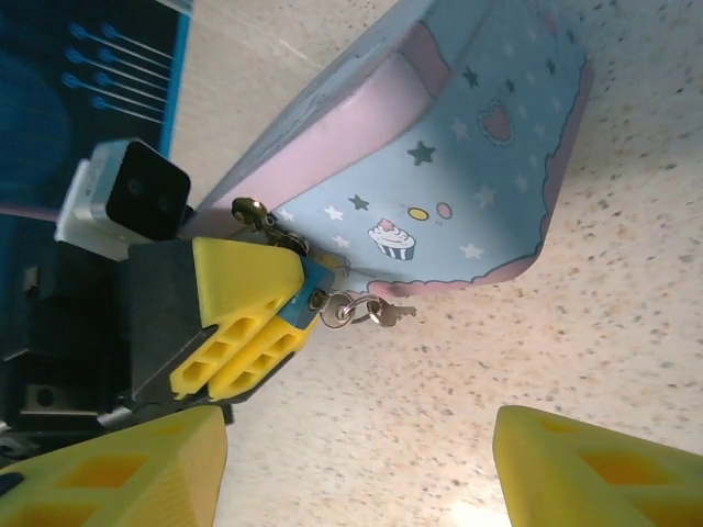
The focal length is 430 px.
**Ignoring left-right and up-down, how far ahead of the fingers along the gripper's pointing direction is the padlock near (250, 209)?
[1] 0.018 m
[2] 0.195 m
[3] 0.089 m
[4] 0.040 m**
[3]

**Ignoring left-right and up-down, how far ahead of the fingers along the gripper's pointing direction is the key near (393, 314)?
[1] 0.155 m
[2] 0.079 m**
[2]

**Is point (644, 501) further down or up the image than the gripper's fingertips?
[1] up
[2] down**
[2]

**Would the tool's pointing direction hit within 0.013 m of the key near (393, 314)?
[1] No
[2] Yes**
[1]

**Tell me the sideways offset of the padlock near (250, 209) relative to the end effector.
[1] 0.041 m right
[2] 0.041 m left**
[2]

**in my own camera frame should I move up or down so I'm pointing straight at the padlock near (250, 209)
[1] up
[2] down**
[1]

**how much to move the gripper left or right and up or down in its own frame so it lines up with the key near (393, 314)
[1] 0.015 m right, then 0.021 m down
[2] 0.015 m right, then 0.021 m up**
[1]

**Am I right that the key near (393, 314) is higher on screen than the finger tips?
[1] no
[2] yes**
[2]

